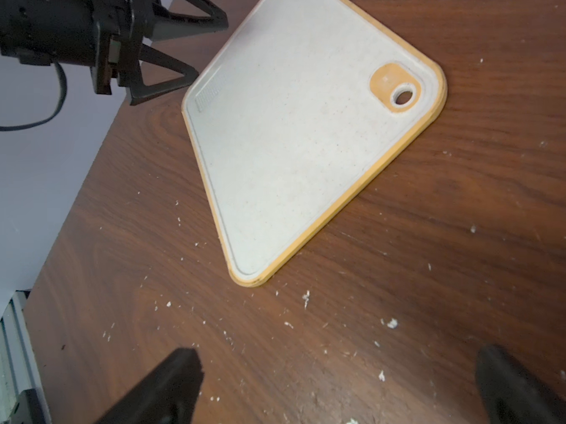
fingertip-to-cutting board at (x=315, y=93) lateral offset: 0.010 meters to the left
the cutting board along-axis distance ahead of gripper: 0.180 meters
